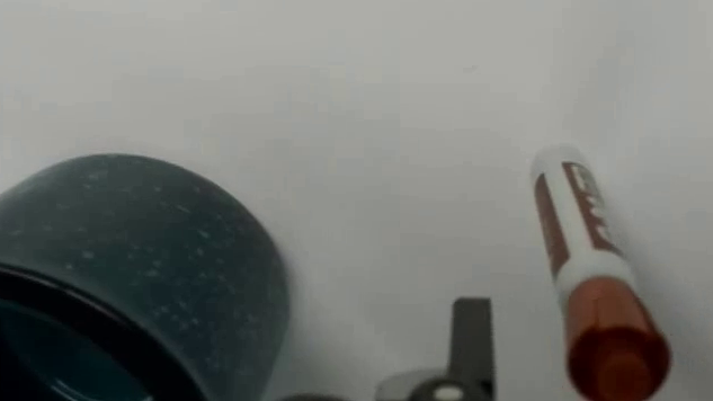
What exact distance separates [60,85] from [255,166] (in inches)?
2.35

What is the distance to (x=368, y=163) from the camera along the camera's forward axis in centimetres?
25.3

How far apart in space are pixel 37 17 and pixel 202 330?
111 millimetres

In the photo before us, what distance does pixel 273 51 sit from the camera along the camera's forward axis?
0.803 ft

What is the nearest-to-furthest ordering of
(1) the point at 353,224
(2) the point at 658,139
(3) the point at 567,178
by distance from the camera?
(3) the point at 567,178
(2) the point at 658,139
(1) the point at 353,224

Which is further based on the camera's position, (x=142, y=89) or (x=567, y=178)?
(x=142, y=89)

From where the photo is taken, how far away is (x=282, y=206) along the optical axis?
261 millimetres

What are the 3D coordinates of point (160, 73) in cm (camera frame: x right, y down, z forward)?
(-5.6, -3.6, 25.2)

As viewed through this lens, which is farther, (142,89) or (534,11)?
(142,89)

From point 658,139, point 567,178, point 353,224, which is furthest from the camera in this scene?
point 353,224

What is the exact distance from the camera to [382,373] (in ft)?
0.911

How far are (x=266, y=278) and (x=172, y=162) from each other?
0.046 metres

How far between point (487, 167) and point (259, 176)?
69 mm

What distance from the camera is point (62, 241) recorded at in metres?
0.193

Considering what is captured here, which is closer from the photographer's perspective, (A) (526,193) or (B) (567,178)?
(B) (567,178)

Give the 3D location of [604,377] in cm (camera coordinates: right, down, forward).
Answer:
(4.4, 3.2, 14.1)

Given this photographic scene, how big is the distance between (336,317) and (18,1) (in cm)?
13.0

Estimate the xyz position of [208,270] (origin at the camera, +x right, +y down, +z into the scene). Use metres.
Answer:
(-0.038, 0.019, 0.220)

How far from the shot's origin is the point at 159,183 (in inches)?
9.68

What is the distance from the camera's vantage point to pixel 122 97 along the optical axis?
0.256 meters

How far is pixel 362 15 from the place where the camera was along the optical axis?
23.8cm

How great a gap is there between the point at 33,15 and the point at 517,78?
0.453 ft

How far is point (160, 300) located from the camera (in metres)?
0.192
